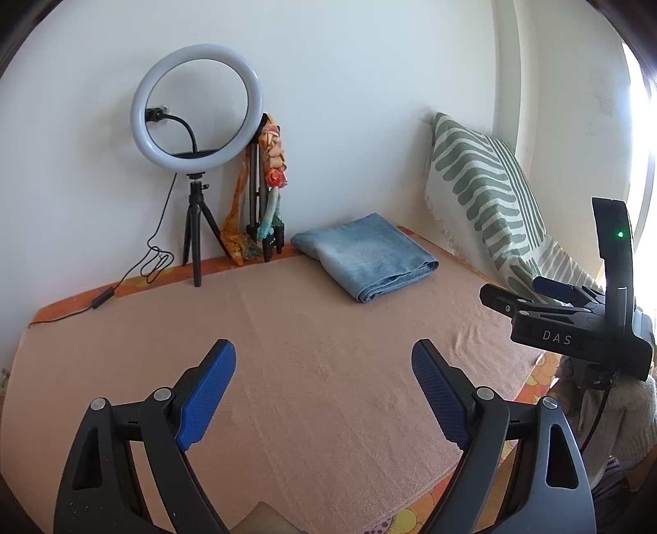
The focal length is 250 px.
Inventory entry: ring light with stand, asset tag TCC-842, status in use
**Question:** From this vantage point, how far off is the colourful scarf at pixel (271, 205)? Reply in plain English.
**Answer:** It's about 0.48 m away.

**Question:** Which is closer: the peach blanket at pixel (288, 370), the small tripod at pixel (196, 233)? Reply in plain English.
**Answer:** The peach blanket is closest.

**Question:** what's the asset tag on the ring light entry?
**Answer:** TCC-842

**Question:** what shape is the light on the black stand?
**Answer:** a round ring

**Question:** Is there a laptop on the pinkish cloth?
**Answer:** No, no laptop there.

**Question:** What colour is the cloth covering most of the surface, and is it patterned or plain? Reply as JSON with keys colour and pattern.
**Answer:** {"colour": "pink-beige", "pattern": "plain"}

**Question:** Could you estimate how far the light blue denim pants at pixel (366, 255) is from the camera? Reply in plain English.
**Answer:** The light blue denim pants at pixel (366, 255) sit about 0.54 m away.

